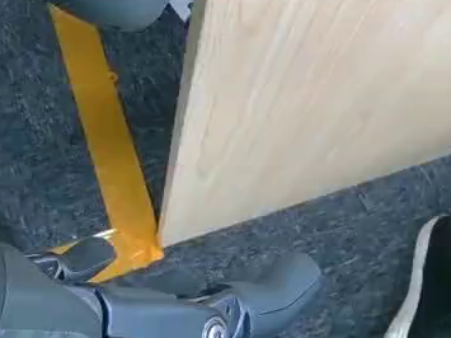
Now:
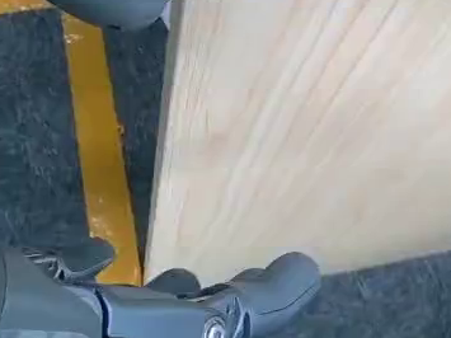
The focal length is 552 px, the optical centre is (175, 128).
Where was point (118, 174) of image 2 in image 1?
[118, 120]
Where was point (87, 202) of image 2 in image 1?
[90, 150]
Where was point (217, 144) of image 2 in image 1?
[247, 36]
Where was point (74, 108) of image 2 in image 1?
[65, 61]
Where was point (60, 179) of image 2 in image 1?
[61, 131]
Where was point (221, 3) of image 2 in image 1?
out of view
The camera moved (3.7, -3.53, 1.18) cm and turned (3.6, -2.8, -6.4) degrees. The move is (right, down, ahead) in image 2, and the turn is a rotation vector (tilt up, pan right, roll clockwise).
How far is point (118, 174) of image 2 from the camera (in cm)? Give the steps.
In image 1: (118, 120)
Lens distortion: small
Corrected for the turn = (118, 120) rotated by (-3.6, 2.8, 6.4) degrees = (144, 150)
Shift in x = 144 - 118 = 26 px
Pixels from centre = 144 - 175 = -31 px
Depth = (focal length * move right - pixels from centre * move ahead) / shift = (552 * 3.7 - (-31) * 1.18) / 26 = (2042.4 - (-36.58)) / 26 = 2078.98 / 26 = 80.0 cm
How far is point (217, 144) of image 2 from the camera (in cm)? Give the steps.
In image 1: (247, 36)
Lens distortion: small
Corrected for the turn = (247, 36) rotated by (-3.6, 2.8, 6.4) degrees = (282, 81)
Shift in x = 282 - 217 = 65 px
Pixels from centre = 282 - 175 = 107 px
Depth = (focal length * move right - pixels from centre * move ahead) / shift = (552 * 3.7 - 107 * 1.18) / 65 = (2042.4 - 126.26) / 65 = 1916.14 / 65 = 29.5 cm
